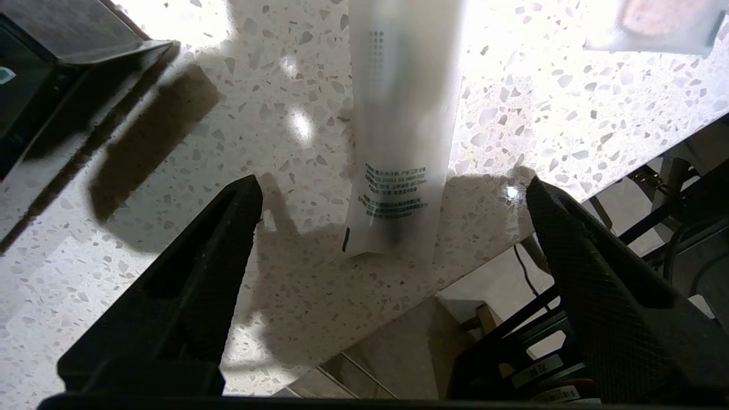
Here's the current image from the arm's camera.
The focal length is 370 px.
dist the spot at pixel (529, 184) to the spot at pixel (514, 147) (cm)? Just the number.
1.4
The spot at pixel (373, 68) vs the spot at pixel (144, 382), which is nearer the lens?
spot at pixel (144, 382)
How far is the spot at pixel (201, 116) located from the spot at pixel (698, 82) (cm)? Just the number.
16.7
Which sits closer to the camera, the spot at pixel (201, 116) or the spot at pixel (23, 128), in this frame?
spot at pixel (23, 128)
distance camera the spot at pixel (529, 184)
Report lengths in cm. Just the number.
13.4
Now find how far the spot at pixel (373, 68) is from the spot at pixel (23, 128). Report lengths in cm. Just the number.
8.7
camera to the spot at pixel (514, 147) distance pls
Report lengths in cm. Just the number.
13.2
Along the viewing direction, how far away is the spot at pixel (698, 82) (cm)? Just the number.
12.3
